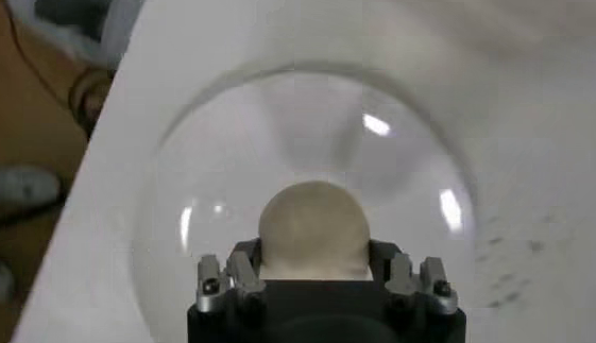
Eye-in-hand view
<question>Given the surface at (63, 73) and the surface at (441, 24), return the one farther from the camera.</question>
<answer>the surface at (63, 73)</answer>
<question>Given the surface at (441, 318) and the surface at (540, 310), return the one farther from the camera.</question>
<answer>the surface at (540, 310)</answer>
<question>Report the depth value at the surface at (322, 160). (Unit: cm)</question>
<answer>35.6 centimetres</answer>
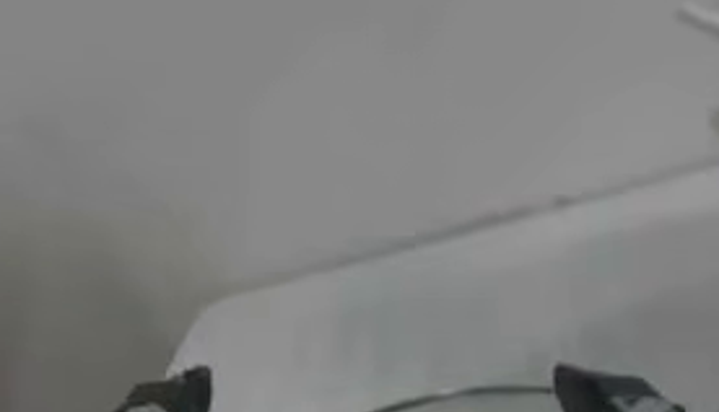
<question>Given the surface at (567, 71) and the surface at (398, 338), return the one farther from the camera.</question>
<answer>the surface at (567, 71)</answer>
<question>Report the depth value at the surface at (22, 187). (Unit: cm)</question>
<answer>77.9 centimetres</answer>
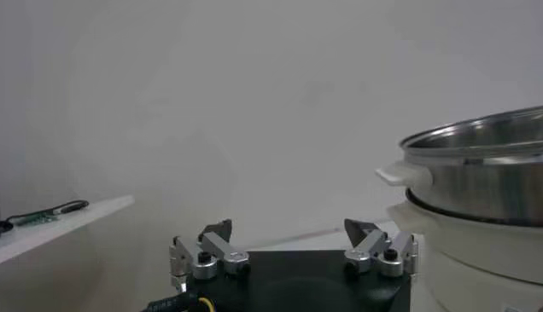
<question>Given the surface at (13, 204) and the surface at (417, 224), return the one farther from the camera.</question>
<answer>the surface at (13, 204)</answer>
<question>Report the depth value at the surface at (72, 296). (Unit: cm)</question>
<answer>78.8 centimetres</answer>
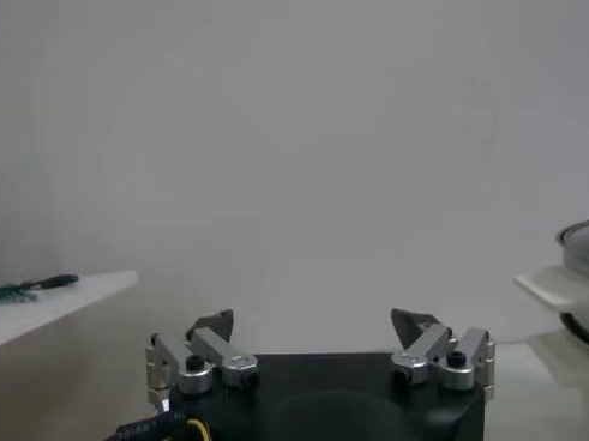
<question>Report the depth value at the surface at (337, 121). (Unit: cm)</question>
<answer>64.3 centimetres</answer>
